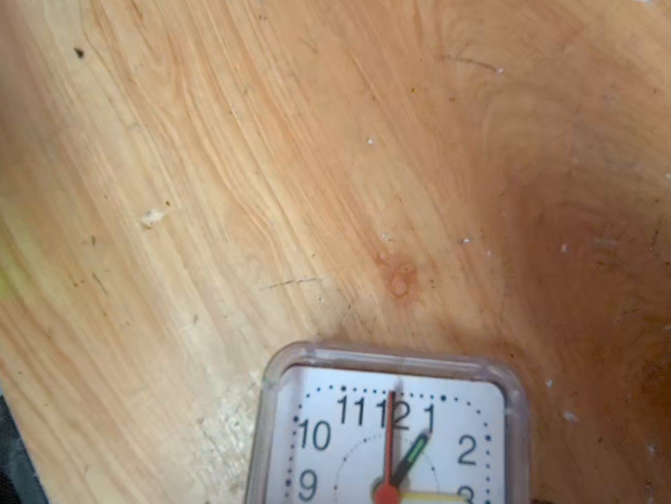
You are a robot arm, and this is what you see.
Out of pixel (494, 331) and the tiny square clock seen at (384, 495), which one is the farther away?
Pixel (494, 331).

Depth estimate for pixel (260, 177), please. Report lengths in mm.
132mm.

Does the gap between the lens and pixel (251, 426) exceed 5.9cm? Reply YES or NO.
YES.

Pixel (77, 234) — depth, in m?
0.136m.

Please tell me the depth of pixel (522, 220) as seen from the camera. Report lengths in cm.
12.0cm.

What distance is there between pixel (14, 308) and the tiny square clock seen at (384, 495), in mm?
120mm.

